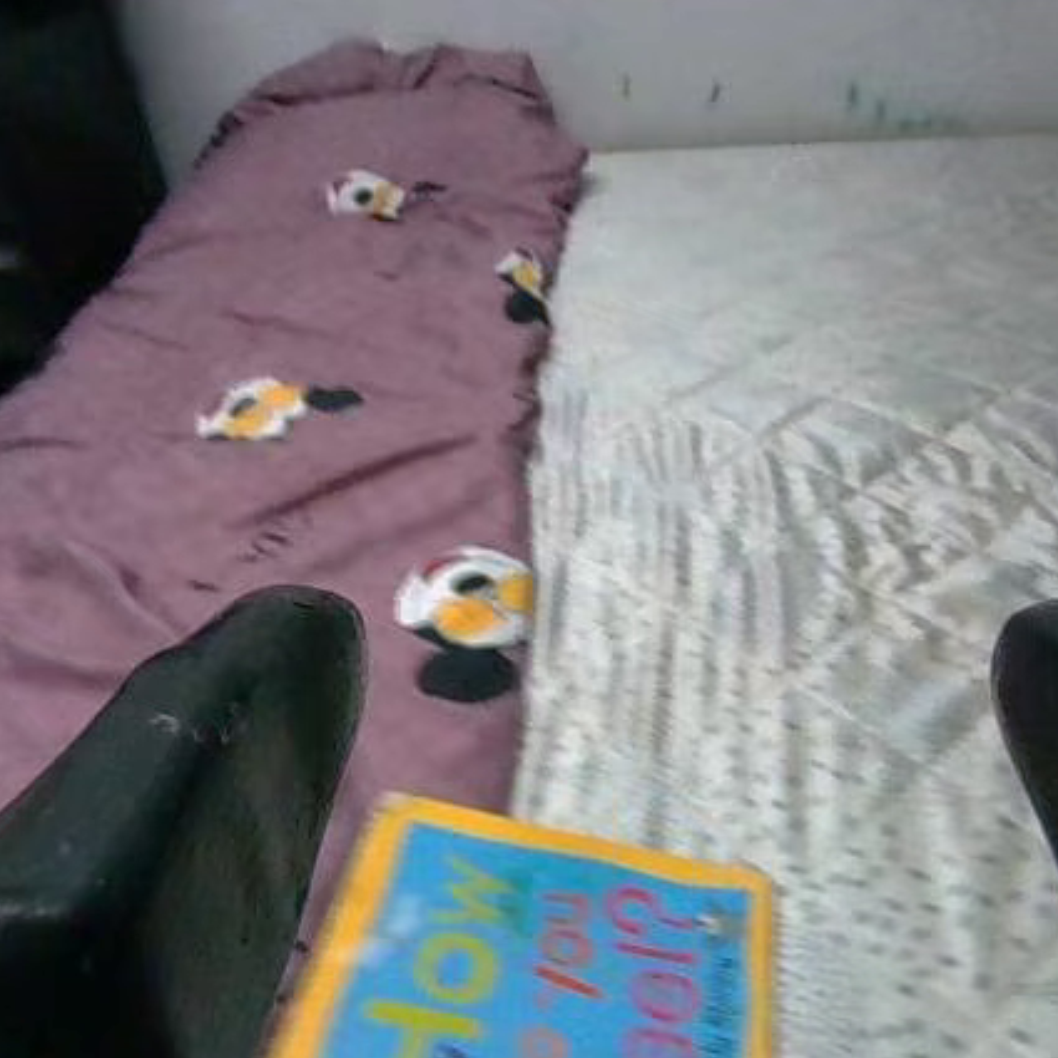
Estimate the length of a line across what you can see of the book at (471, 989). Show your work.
Real span ≈ 18.9 cm
Opposite edges: (299, 989), (772, 989)
Span in the image = 772 - 299 = 473 px
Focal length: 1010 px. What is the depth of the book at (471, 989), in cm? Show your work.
Depth = focal length * real span / span in the image = 1010 * 18.9 / 473 = 40.4 cm
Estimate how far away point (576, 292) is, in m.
0.993
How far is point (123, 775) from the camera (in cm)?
6.4
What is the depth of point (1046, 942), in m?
0.431
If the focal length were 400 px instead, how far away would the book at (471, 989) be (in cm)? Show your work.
Depth = focal length * real span / span in the image = 400 * 18.9 / 473 = 16.0 cm
